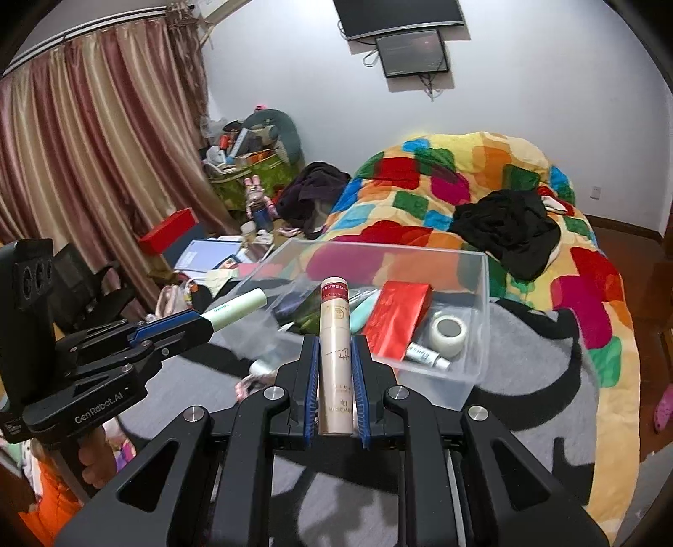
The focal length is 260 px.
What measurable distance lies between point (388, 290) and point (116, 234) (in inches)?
71.59

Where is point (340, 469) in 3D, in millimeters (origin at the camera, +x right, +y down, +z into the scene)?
(8, 151, 167)

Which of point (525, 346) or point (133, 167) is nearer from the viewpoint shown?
point (525, 346)

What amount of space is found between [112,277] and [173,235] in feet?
2.334

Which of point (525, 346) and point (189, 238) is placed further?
point (189, 238)

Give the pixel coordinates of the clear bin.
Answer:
[475,295]

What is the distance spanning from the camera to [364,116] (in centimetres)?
149.0

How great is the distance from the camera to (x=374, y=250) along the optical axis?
0.305 metres

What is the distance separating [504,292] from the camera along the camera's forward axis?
0.438 metres

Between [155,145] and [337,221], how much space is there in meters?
1.576

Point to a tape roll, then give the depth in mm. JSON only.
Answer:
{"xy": [447, 330], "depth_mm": 236}

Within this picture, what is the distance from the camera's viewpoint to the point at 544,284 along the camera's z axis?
41.1cm

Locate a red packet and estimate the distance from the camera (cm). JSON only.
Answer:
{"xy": [397, 317], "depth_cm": 26.1}

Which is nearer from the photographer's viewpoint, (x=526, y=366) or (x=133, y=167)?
(x=526, y=366)

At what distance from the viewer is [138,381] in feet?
0.318

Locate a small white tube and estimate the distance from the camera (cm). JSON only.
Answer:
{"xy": [427, 355], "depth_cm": 22.4}

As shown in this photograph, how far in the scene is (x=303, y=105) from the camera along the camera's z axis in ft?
5.165

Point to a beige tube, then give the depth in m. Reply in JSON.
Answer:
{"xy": [335, 336], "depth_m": 0.120}

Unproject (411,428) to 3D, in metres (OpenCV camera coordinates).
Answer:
(0.023, 0.042, 0.062)

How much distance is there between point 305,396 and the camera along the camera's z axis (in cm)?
7.8

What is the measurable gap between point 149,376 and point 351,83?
1840mm

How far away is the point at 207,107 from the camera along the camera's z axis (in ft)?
5.606

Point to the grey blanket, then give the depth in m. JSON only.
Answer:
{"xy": [525, 357], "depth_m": 0.201}
